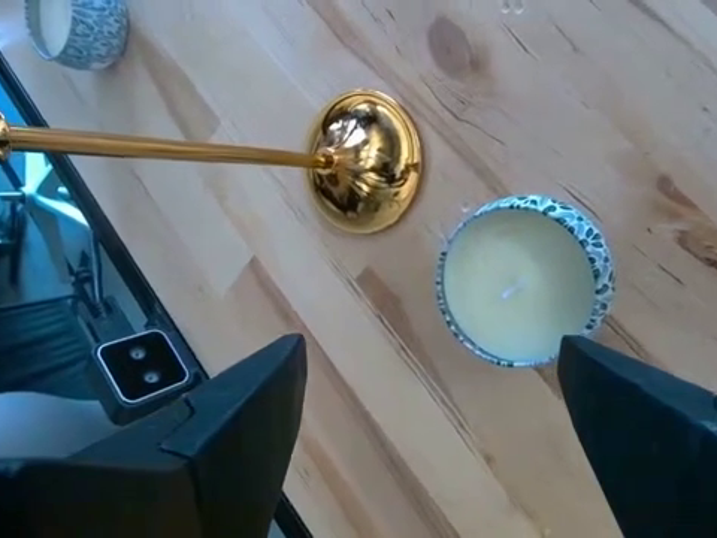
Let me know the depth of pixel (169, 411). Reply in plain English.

Its depth is about 2.8 inches.

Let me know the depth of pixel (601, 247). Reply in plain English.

Its depth is about 6.1 inches.

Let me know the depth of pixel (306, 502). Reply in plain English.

Its depth is about 11.6 inches.

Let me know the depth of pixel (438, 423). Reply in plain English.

Its depth is about 9.2 inches.

